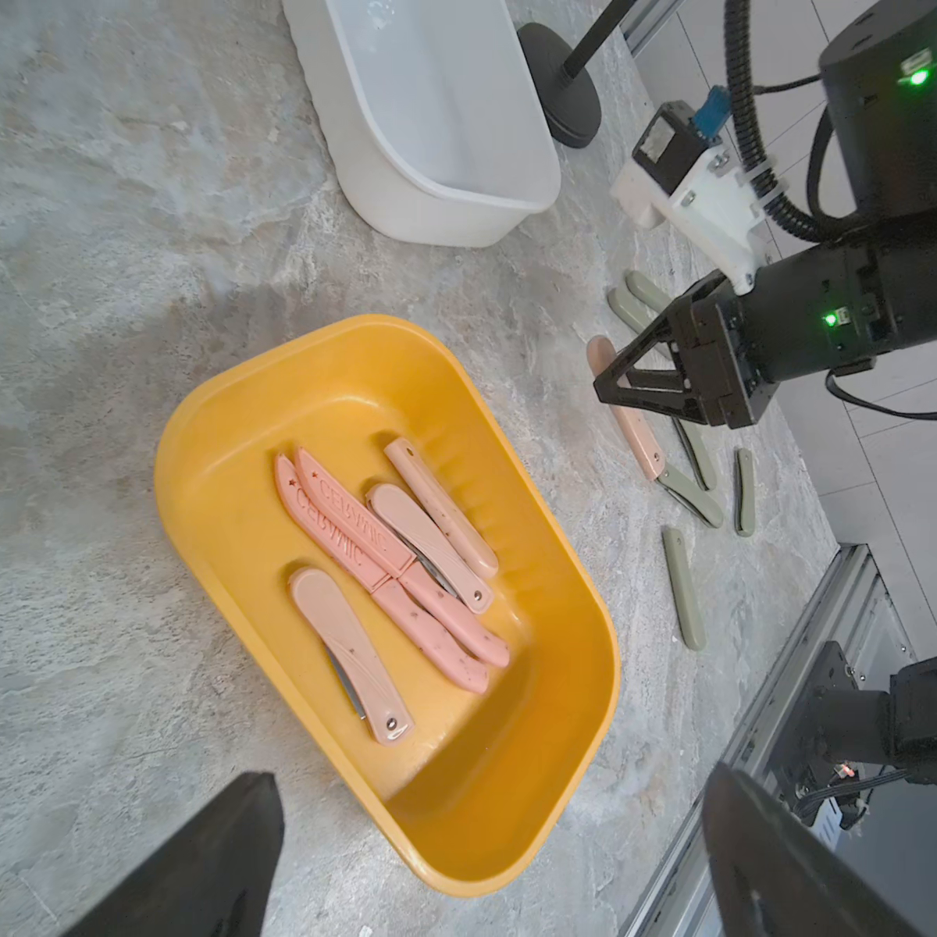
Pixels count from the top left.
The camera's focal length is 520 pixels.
The sideways and vertical offset from the gripper's axis to the yellow storage tub near <467, 792> is 1.8 cm to the left and 17.9 cm down.
Along the gripper's pointing direction, the yellow storage tub near <467, 792> lies ahead of the fingertips by 12.0 cm.
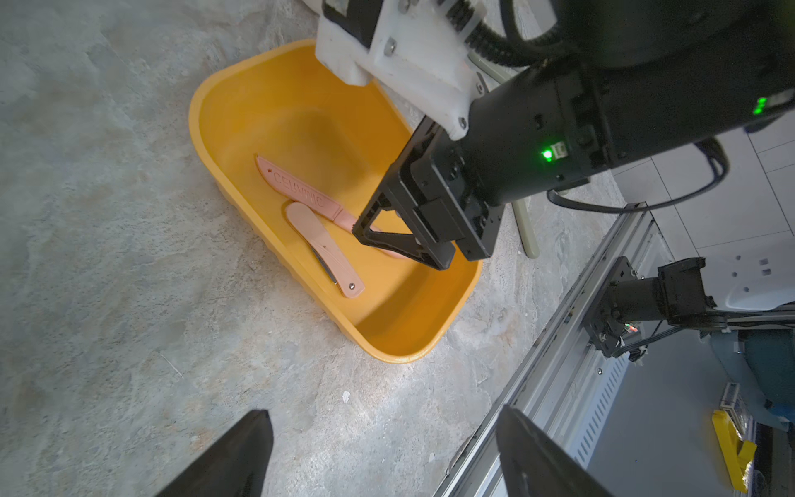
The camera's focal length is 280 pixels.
The sideways and vertical offset from the gripper's axis to the pink knife near <285, 183> is 9.1 cm to the left and 3.2 cm up.
Along the gripper's pointing direction, the pink knife near <285, 183> lies ahead of the fingertips by 19.0 cm.
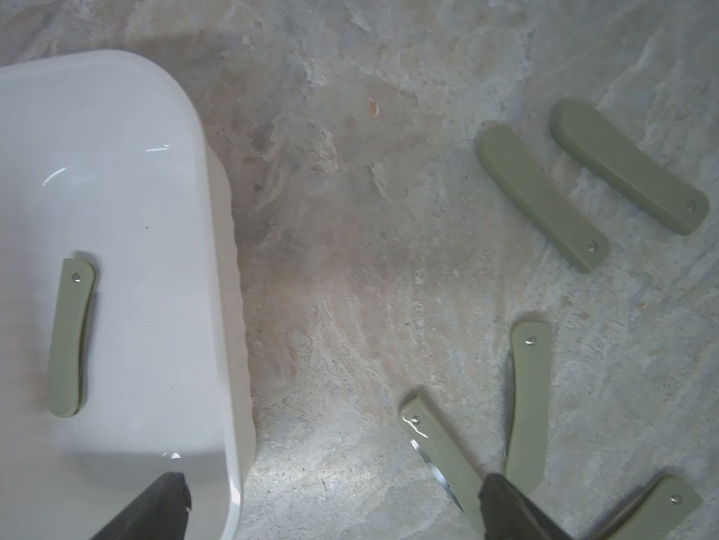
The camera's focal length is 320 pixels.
The sideways and vertical offset from the gripper's axis to the white storage tub near <55, 158> is 18.2 cm to the left and 7.2 cm up.
Along the gripper's pointing direction, the white storage tub near <55, 158> lies ahead of the fingertips by 16.3 cm.
